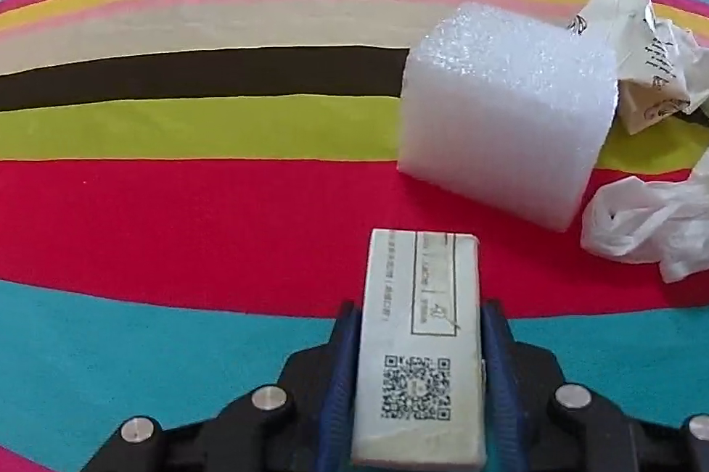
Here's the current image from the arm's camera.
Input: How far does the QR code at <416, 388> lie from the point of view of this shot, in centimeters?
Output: 10.1cm
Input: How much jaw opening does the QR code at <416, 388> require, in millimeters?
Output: 17mm
